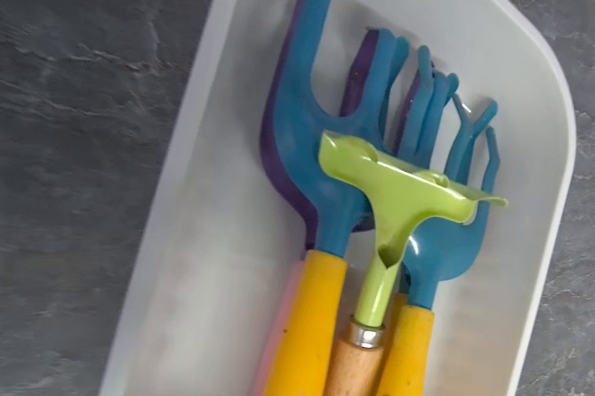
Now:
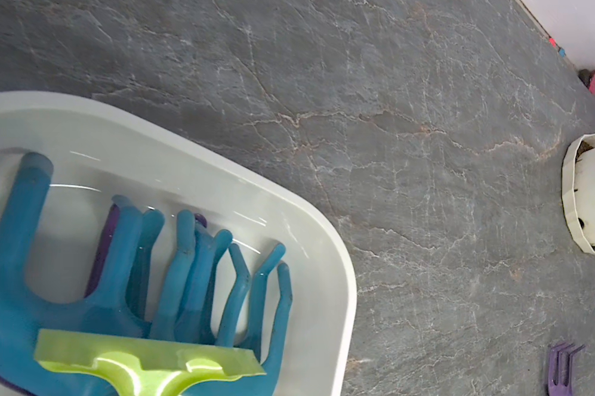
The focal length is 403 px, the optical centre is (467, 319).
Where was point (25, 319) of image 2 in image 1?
[311, 122]
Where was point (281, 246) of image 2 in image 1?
[494, 104]
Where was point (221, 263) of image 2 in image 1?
[446, 110]
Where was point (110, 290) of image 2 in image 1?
[369, 111]
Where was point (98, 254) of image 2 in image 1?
[350, 87]
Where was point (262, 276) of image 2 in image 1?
[478, 131]
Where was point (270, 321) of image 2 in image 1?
[478, 181]
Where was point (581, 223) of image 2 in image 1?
out of view
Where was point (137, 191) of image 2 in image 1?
[386, 22]
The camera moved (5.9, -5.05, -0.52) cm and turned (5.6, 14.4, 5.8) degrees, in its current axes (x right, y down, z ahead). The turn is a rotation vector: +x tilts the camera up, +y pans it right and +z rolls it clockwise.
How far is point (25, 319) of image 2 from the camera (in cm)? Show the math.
Same point in image 1: (311, 122)
Lens distortion: small, but non-square pixels can throw off triangulation
Depth by eye ≈ 15.4 cm
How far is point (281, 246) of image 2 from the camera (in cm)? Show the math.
Same point in image 1: (494, 104)
Lens distortion: small, but non-square pixels can throw off triangulation
Depth by eye ≈ 23.8 cm
